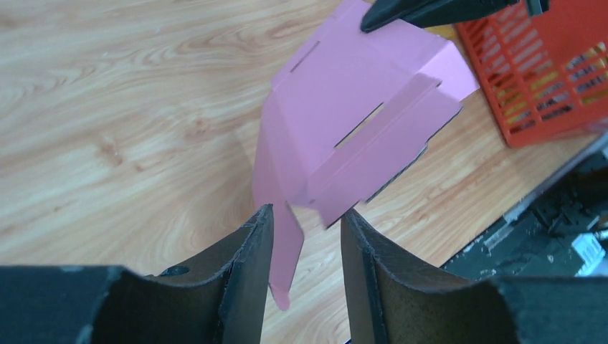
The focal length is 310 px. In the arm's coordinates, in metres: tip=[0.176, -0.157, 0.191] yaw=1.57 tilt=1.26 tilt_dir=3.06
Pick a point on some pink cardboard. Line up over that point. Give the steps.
Pink cardboard: at (396, 67)
Where the gripper would land: (262, 253)
Error right in the picture ≈ 0.047 m
Error up in the picture ≈ 0.082 m
Picture right, in the arm's axes = (cos(yaw), sin(yaw)) = (cos(1.57), sin(1.57)) = (0.001, 1.000)
Picture up, in the arm's axes = (-sin(yaw), cos(yaw)) = (-1.000, 0.001)
Move = error right · picture right + error up · picture up = 0.047 · (0.001, 1.000) + 0.082 · (-1.000, 0.001) = (-0.082, 0.047) m
Target = tip + move = (0.176, -0.157) + (-0.082, 0.047) = (0.094, -0.110) m
Distance to move = √((-0.082)² + 0.047²) = 0.095 m
Lined up already (within 0.02 m)? 0.095 ≥ 0.02, so no
